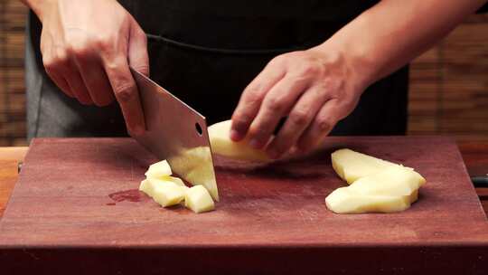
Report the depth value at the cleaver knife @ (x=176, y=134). 146.8 cm
